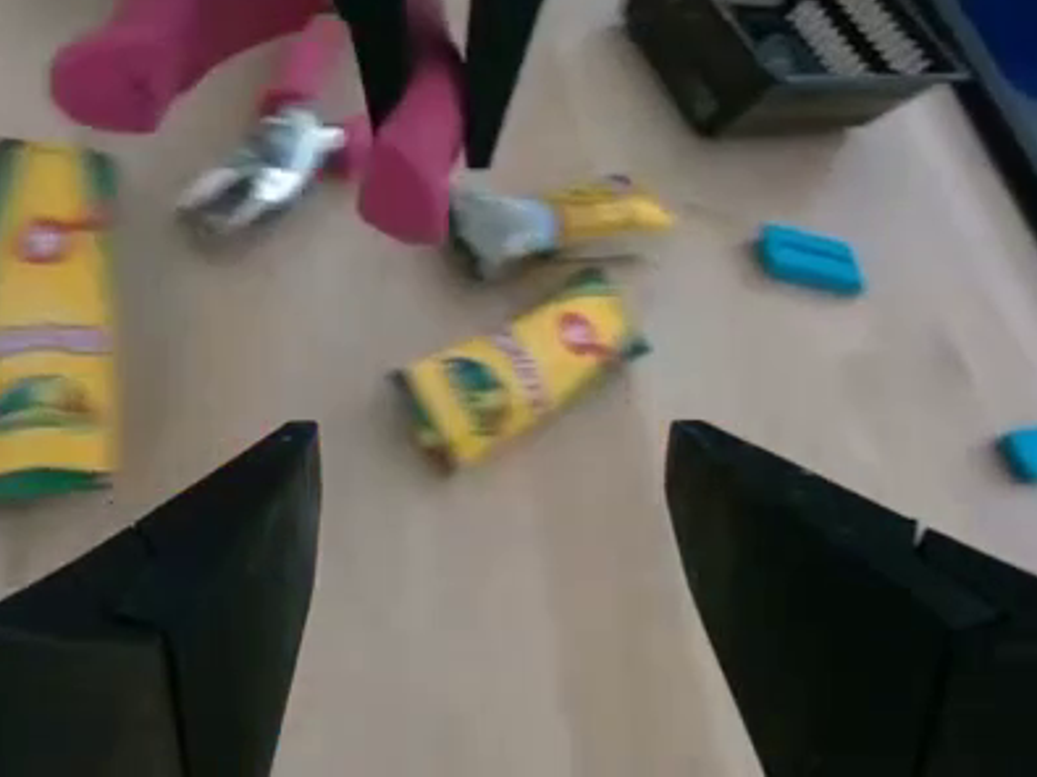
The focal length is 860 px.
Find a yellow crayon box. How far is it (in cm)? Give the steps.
Pixel: (492, 384)
Opposite edges: (502, 335), (545, 416)
Apparent size = √((545 − 502)² + (416 − 335)²) = 92 px
Physical size ≈ 2.8 cm
Depth = focal length × physical size ÷ apparent size = 860 × 2.8 ÷ 92 = 26.2 cm
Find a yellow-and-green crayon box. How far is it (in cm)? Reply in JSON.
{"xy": [43, 400], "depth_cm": 20.0}
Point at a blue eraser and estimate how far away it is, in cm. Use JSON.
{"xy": [807, 261], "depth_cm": 36.4}
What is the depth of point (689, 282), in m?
0.343
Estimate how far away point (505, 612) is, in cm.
23.8
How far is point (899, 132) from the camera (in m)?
0.482
